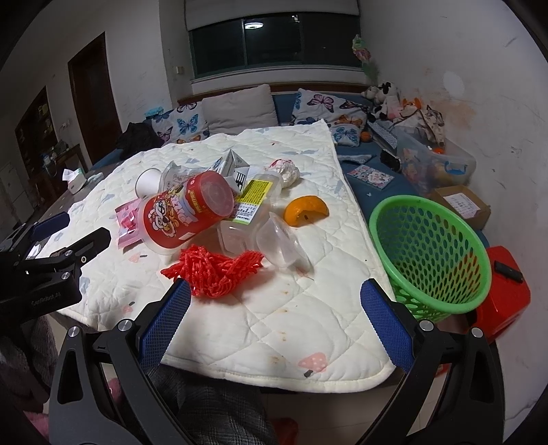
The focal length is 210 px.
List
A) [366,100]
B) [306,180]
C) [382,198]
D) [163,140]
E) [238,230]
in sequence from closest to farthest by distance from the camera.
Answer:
[238,230]
[306,180]
[382,198]
[366,100]
[163,140]

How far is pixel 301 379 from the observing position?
0.493ft

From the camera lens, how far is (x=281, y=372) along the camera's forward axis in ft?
0.509

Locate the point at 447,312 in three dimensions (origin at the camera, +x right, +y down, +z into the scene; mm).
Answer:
(225, 121, 189)

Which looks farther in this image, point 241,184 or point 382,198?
point 382,198

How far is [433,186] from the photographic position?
0.764 metres

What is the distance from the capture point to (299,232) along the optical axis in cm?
29.1

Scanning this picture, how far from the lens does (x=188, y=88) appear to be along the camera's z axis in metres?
2.000

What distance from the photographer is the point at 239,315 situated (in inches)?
7.90

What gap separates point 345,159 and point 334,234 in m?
1.024

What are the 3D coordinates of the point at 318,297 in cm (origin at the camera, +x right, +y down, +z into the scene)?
(4.5, 8.2, 21.2)

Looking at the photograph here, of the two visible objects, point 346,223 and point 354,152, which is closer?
point 346,223

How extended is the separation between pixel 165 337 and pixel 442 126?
1398 mm

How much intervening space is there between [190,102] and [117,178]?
1.755m

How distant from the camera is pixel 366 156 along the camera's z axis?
1.188m

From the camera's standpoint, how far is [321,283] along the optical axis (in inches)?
8.87

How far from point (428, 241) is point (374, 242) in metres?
0.249
